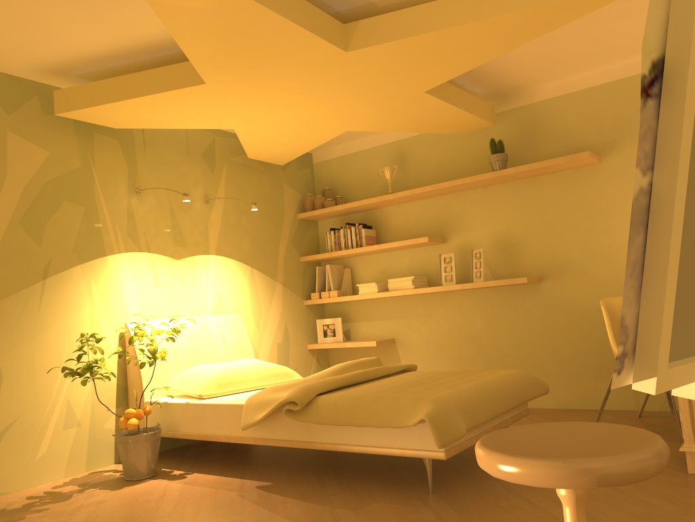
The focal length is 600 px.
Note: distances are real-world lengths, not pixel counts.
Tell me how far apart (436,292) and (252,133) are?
1.96 metres

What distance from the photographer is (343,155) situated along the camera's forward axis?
5648mm

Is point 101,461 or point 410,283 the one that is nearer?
point 101,461

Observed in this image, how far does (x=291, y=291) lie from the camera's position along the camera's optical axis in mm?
5380

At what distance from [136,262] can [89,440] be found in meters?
1.18

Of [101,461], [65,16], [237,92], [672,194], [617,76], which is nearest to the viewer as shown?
[672,194]

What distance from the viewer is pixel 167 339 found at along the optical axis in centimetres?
368

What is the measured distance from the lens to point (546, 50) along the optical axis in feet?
12.8

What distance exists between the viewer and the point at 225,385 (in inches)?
147

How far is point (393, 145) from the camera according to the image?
5.32 m

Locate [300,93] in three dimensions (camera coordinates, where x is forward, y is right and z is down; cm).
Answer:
(360, -28, -100)

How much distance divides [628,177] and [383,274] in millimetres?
2128

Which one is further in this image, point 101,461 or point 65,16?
point 101,461

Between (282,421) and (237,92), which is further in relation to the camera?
(237,92)

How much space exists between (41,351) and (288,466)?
5.24 feet

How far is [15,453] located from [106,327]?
88 cm

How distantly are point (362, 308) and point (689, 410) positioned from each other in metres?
3.14

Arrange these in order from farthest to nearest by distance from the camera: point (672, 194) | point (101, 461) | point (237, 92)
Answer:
1. point (101, 461)
2. point (237, 92)
3. point (672, 194)

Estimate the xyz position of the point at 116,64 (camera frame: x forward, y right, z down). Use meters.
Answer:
(3.57, -1.37, -1.16)

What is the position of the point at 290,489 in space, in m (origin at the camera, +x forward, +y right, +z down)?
(2.92, -0.27, 1.11)

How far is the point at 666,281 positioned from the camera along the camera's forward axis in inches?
19.9

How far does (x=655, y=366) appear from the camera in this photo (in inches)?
20.2

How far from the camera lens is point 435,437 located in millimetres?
2485
